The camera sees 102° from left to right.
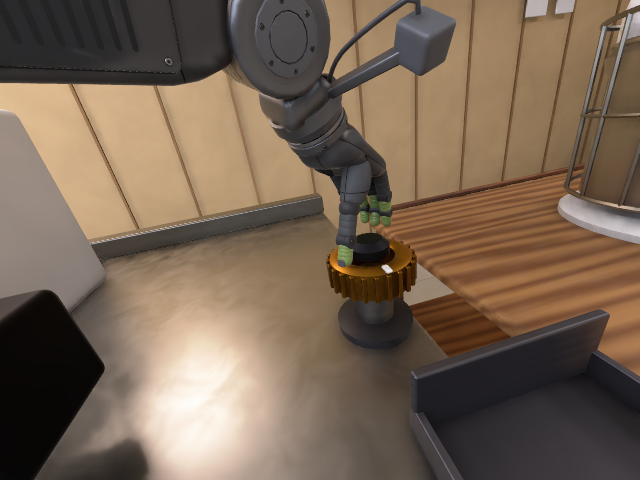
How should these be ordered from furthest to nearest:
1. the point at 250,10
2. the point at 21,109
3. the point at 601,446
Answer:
the point at 21,109 > the point at 601,446 > the point at 250,10

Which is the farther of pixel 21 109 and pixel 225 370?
pixel 21 109

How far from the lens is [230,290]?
1.742ft

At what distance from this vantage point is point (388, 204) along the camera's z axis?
34.4 cm

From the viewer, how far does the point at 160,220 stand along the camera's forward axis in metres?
1.799

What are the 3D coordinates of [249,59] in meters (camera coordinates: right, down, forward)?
(-0.042, -0.106, 0.152)

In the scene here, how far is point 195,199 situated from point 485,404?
189.9cm

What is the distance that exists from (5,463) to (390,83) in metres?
2.168

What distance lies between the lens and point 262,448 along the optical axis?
0.835ft

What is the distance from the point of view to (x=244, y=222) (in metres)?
0.857

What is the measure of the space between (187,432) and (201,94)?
1.806m

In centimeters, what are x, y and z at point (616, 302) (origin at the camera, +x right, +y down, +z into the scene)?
(41.4, 8.7, 36.1)

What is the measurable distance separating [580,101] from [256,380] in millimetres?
3243

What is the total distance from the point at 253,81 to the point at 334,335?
32.6 centimetres

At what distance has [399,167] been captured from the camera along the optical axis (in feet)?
6.712

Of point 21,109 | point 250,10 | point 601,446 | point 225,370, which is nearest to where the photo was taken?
point 250,10

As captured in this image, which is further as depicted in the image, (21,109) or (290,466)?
(21,109)

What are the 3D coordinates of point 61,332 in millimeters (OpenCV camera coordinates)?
(-251, 90, 251)

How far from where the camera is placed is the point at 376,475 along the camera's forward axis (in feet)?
0.729

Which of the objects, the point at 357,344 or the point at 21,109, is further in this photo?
the point at 21,109

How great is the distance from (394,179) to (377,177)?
188.4 centimetres

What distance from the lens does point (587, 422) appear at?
0.751ft

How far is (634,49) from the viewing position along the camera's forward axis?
447mm
